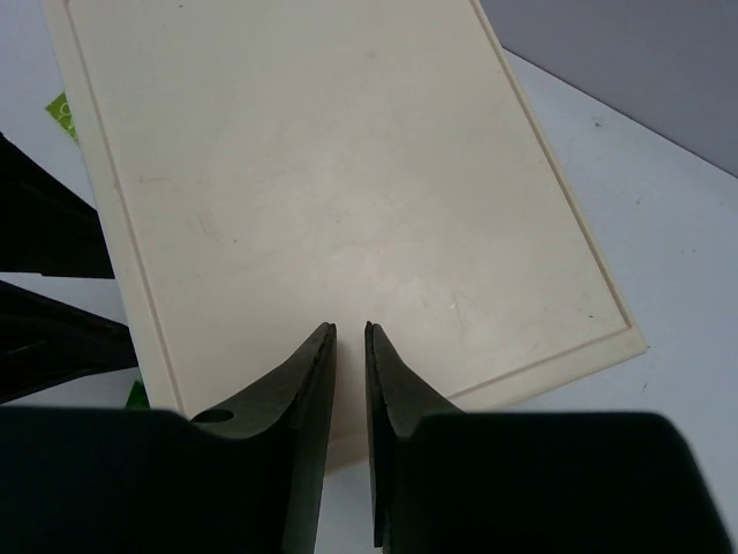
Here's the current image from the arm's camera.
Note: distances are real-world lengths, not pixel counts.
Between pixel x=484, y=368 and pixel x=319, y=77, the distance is 12.9 cm.
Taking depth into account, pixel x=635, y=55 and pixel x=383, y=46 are 29.5 cm apart.
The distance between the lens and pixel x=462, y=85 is 17.6 cm.
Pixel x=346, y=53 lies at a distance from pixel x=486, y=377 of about 13.7 cm.
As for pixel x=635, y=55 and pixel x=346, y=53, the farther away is pixel x=635, y=55.
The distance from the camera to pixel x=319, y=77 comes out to 18.0 cm.
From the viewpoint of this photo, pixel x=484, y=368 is 15.8 cm away.
